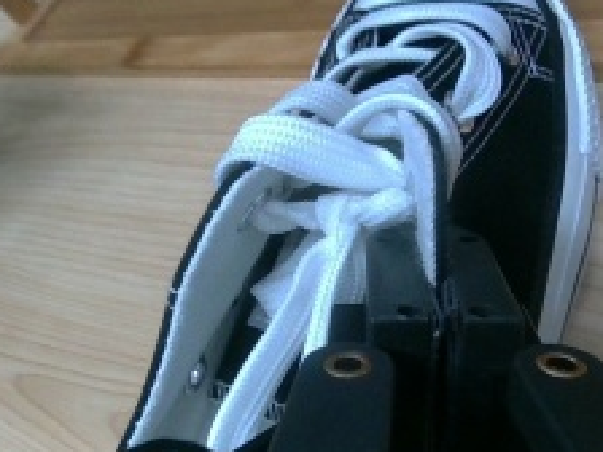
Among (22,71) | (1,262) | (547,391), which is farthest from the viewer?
(22,71)

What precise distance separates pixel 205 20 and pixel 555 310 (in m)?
0.261

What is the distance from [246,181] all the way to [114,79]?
0.244 m

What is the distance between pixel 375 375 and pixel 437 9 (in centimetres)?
14.0

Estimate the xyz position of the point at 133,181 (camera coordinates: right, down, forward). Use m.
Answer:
(-0.077, -0.020, 0.281)

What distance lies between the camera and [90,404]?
217mm

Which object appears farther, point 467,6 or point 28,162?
point 28,162

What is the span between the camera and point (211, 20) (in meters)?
0.324

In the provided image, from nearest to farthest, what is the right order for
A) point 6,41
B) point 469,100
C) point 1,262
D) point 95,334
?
1. point 469,100
2. point 95,334
3. point 1,262
4. point 6,41

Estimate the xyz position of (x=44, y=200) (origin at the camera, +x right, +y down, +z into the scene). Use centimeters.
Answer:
(-12.7, -1.2, 30.7)

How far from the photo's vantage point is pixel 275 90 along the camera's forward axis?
270mm

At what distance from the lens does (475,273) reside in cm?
8.9

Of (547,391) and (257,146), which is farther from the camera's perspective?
(257,146)

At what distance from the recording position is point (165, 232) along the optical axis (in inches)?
9.87

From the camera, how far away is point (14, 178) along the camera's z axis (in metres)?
0.332

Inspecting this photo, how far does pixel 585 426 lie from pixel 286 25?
261 millimetres

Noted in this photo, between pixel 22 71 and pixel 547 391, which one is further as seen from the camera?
pixel 22 71

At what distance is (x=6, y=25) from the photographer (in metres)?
0.469

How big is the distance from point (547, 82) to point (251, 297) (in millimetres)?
95

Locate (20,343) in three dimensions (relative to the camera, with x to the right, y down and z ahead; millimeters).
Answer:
(-116, 49, 254)

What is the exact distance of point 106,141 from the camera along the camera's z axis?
0.311 metres

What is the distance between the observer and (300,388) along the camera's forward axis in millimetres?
68

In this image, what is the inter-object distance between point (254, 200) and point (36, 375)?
0.498 feet
